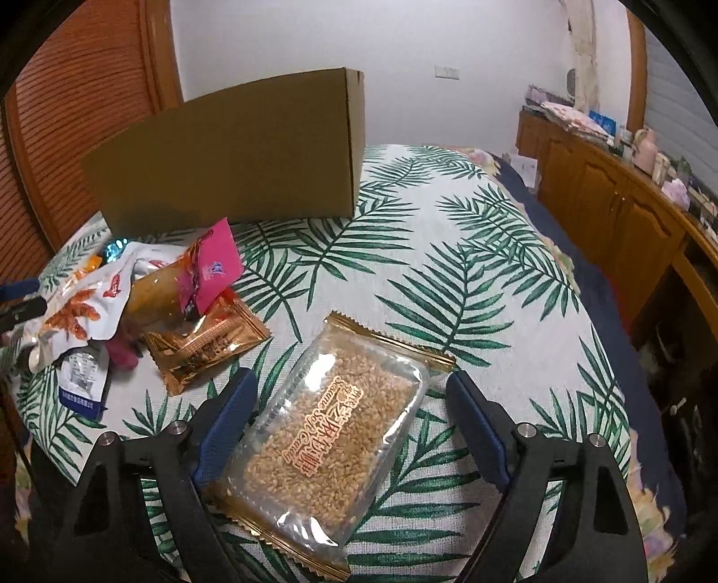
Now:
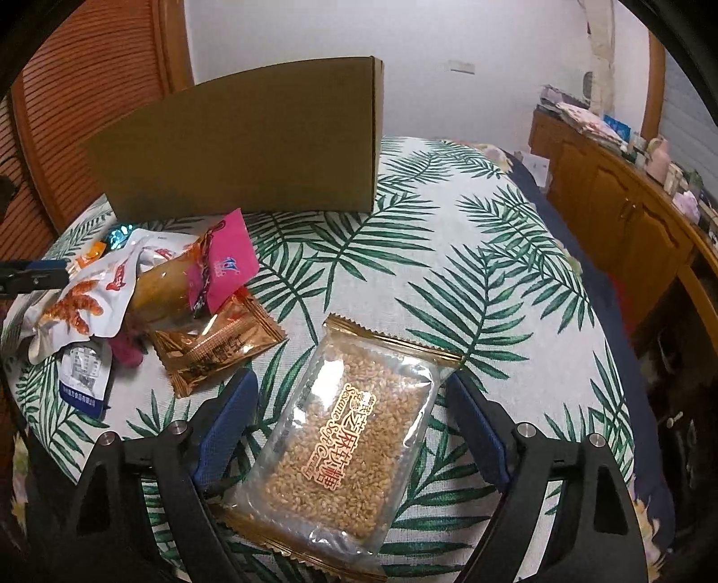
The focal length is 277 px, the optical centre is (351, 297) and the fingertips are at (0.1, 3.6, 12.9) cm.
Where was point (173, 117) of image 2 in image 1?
[164, 134]
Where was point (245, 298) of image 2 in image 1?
[232, 300]
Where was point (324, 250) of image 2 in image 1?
[307, 254]
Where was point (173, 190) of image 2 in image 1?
[166, 205]
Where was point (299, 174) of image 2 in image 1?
[282, 184]
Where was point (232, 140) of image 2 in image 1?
[219, 154]
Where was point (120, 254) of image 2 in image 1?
[115, 265]
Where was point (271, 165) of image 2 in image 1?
[256, 176]
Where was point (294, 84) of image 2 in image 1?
[274, 99]
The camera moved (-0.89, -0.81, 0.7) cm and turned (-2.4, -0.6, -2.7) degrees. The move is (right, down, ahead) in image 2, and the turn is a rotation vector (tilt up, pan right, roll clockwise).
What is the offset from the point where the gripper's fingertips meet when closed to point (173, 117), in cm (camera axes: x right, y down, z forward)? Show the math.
Match in image 1: (164, 134)
Lens distortion: too large to triangulate
Depth ≈ 14.8 cm
Right of the camera ≈ -13.9 cm
Down from the camera ≈ -14.1 cm
From the fingertips = (right, down, depth) - fingertips = (-13.9, -14.1, 14.8) - (0.1, 3.6, 12.9) = (-14.0, -17.7, 1.9) cm
Between the fingers? no
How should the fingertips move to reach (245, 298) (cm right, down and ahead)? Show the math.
Match in image 1: (232, 300)
Lens distortion: small
With the camera's turn undone = (232, 300) rotated by (2.4, 0.6, 2.7) degrees = (236, 283)
Disparity in y = 283 - 298 = -15 px
Pixels from centre = 283 - 297 = -14 px
Depth = (focal length × move down - pixels from centre × move ahead) / disparity = (277 × (-0.81) - (-14) × 0.7) / (-15) = (-224.37 - (-9.8)) / (-15) = -214.57 / (-15) = 14.3 cm
Right of the camera ≈ -5.8 cm
Down from the camera ≈ 0.0 cm
From the fingertips = (right, down, depth) - fingertips = (-5.8, 0.0, 14.3) - (0.1, 3.6, 12.9) = (-5.9, -3.6, 1.4) cm
Between the fingers? no
